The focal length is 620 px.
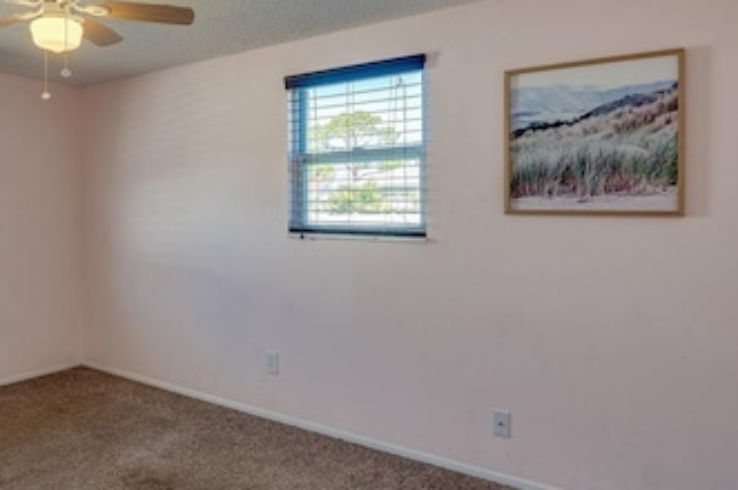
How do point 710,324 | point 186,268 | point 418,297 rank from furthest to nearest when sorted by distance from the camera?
point 186,268, point 418,297, point 710,324

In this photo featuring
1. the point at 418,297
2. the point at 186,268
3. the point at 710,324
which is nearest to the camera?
the point at 710,324

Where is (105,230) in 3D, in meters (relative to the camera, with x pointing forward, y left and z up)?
(4.58, 2.07, 0.11)

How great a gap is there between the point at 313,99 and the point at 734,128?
199 centimetres

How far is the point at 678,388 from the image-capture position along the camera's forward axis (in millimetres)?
2865

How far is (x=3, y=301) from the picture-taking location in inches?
162

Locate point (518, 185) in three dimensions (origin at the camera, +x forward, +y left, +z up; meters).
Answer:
(3.09, -0.65, 0.28)

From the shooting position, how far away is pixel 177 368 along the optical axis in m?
4.28

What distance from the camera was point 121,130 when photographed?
14.5 ft

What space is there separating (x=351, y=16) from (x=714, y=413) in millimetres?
2343

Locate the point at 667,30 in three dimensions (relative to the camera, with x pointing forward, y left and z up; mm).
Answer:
(2790, -1166, 882)

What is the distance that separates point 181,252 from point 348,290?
135 cm

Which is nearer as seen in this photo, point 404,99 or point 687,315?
point 687,315

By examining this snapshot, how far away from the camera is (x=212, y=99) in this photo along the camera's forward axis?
3.98m

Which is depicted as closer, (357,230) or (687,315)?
(687,315)

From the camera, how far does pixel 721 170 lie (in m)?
2.75

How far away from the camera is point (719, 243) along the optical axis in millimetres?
2771

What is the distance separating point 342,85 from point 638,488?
236 centimetres

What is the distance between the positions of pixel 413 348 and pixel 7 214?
3000 millimetres

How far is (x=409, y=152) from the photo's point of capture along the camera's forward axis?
338 centimetres

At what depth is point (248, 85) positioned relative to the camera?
3.83 m

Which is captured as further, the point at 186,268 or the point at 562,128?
the point at 186,268

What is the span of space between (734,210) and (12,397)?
4.09 m
